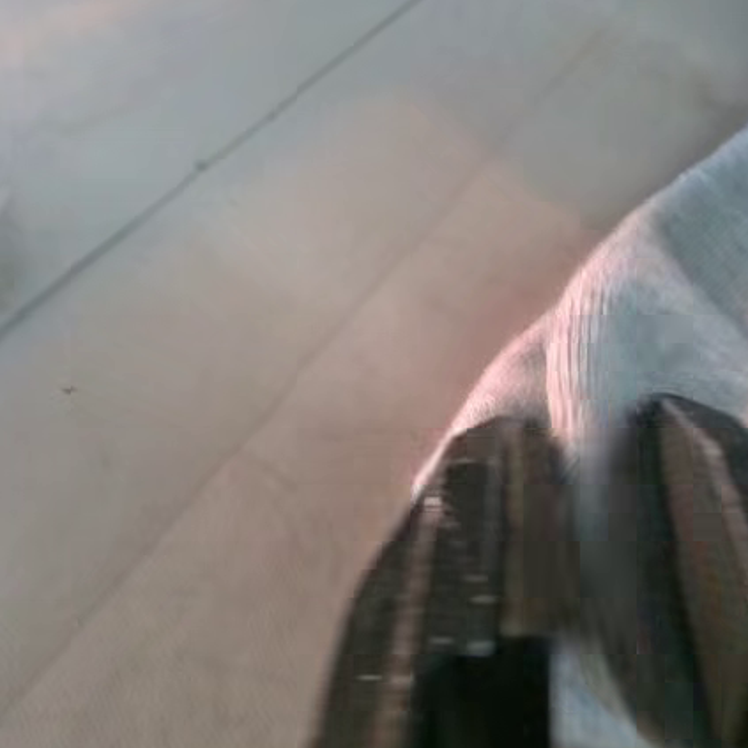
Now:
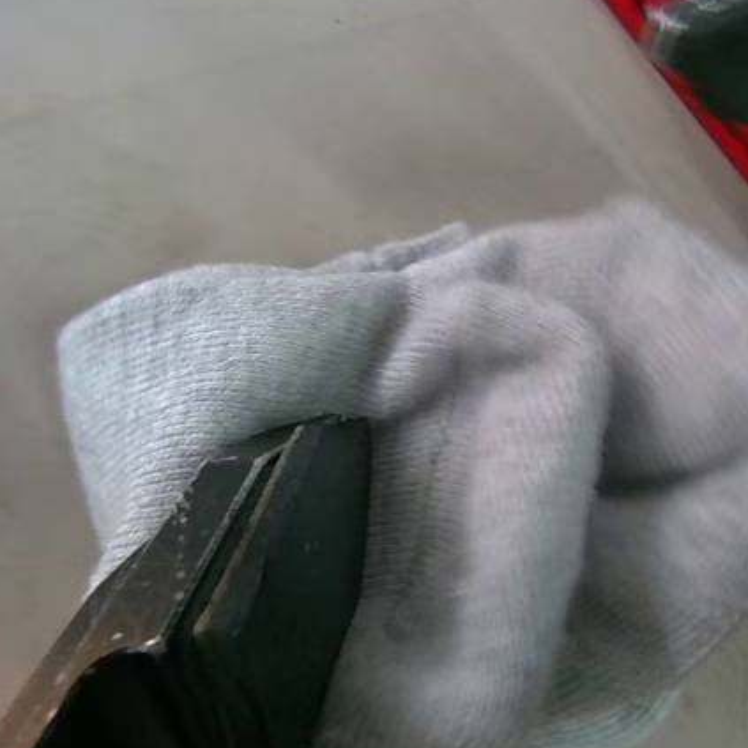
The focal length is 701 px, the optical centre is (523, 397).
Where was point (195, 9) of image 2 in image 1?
out of view
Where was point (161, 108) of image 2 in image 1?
[637, 14]
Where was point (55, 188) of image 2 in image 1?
[623, 84]
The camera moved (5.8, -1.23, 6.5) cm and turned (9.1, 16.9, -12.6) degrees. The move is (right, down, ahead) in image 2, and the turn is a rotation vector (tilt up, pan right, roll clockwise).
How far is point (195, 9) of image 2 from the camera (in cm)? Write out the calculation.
In image 1: out of view, so can't triangulate
Estimated depth ~ 14.3 cm
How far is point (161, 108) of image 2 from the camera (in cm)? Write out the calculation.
In image 1: (637, 14)
Lens distortion: small
With the camera's turn undone = (637, 14) rotated by (-9.1, -16.9, 12.6) degrees = (492, 162)
Parallax in x = 492 - 161 = 331 px
Pixels from centre = 492 - 523 = -31 px
Depth = (focal length * move right - pixels from centre * move ahead) / parallax = (701 * 5.8 - (-31) * 6.5) / 331 = (4065.8 - (-201.5)) / 331 = 4267.3 / 331 = 12.9 cm
